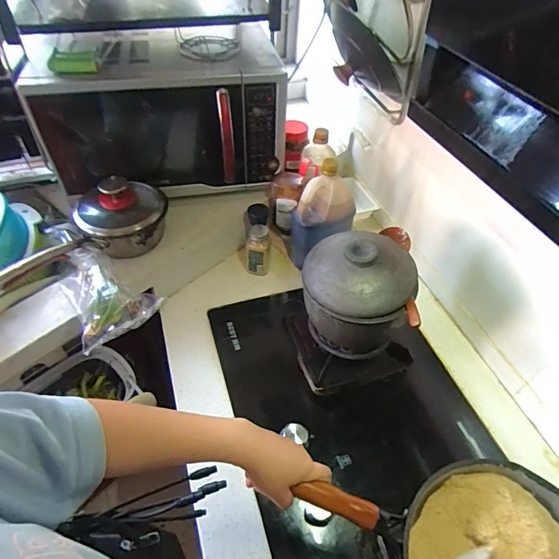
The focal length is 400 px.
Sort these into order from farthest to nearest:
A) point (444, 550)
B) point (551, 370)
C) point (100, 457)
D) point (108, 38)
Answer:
point (108, 38)
point (551, 370)
point (444, 550)
point (100, 457)

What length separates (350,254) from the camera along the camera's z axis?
0.627 m

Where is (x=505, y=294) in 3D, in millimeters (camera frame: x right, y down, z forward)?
(410, 27, 714)

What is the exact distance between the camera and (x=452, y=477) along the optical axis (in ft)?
1.738

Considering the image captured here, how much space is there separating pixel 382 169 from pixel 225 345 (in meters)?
0.586

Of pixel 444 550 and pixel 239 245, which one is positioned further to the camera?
pixel 239 245

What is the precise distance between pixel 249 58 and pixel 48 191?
0.580m

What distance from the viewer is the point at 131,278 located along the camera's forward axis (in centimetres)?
78.6

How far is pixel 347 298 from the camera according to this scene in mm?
608

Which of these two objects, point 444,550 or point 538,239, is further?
point 538,239

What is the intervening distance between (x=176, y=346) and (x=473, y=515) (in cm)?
57.0

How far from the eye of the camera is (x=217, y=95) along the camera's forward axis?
77.4 centimetres

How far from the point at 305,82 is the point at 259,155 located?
1.829 ft

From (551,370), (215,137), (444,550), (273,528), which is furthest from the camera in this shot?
(215,137)

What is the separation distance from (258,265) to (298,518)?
1.687ft

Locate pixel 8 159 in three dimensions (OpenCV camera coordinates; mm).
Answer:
(-613, -272, 905)

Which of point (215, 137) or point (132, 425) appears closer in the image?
point (132, 425)

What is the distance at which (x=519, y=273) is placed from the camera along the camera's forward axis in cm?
67.4

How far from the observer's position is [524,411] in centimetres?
71.5

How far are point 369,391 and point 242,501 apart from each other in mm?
295

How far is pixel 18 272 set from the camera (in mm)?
648

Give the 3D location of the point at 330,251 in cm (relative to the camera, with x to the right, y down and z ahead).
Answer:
(8.5, -4.7, 65.7)

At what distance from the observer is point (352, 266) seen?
0.620m
